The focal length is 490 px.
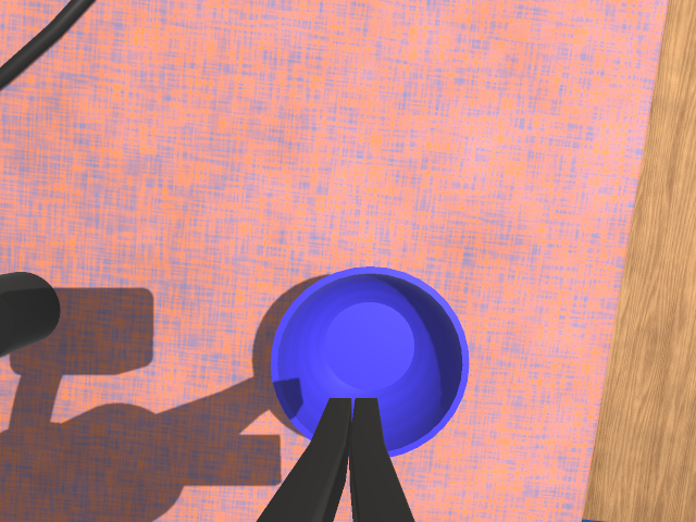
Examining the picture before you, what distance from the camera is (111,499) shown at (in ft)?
0.847

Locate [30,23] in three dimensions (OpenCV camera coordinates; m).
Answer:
(-0.148, -0.111, 0.235)

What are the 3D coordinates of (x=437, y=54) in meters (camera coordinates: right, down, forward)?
(0.043, -0.098, 0.229)

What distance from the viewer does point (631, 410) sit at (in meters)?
0.934

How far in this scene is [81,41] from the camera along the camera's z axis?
235mm

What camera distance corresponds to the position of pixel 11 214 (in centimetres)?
24.4

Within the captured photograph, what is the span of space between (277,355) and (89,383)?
0.109m

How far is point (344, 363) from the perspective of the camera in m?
0.242

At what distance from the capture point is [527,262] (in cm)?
23.8

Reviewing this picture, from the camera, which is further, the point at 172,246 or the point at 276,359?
the point at 172,246

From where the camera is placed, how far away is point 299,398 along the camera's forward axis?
226mm

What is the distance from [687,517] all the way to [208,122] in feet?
3.914

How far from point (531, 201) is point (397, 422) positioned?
125 mm

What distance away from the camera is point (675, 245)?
0.898 metres

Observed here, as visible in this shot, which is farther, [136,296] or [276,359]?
[136,296]

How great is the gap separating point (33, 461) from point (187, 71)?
21.3cm
